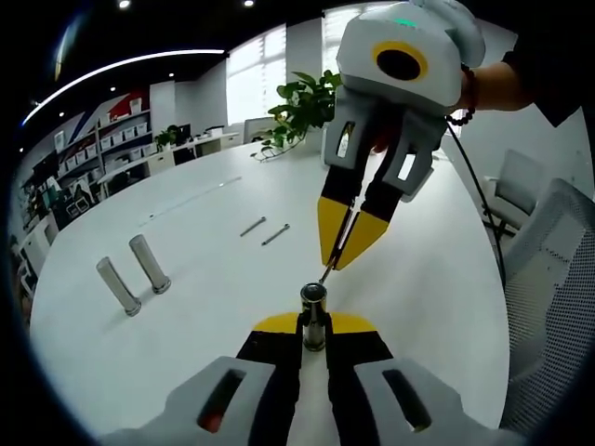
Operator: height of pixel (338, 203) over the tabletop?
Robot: It's 89 millimetres up.
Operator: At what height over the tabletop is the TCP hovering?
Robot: I'd estimate 33 millimetres.
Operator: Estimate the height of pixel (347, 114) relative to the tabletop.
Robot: Its height is 146 millimetres.
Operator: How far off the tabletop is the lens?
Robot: It's 143 millimetres up.
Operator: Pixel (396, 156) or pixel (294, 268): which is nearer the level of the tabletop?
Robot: It's pixel (294, 268).
